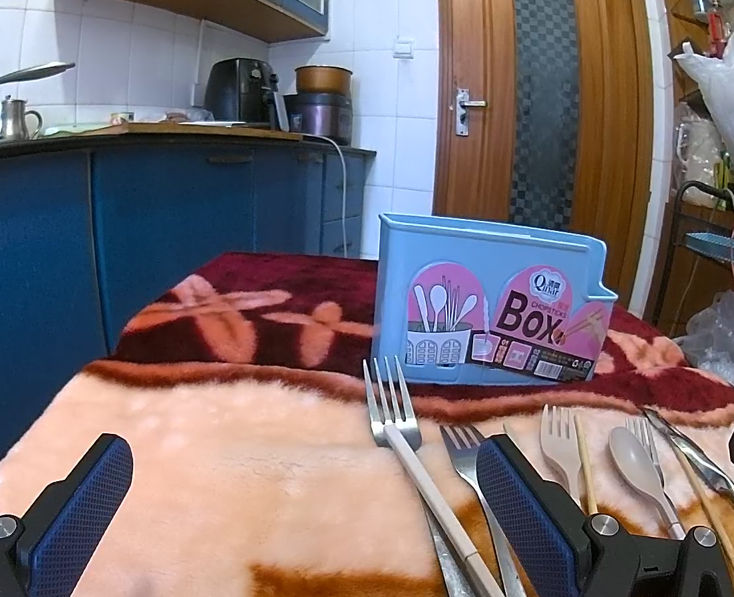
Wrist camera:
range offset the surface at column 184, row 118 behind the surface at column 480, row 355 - 0.70 metres
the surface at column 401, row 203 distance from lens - 1.65 metres
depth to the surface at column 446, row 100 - 1.41 metres
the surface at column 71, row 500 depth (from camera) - 0.06 metres
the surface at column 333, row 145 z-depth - 1.29 metres
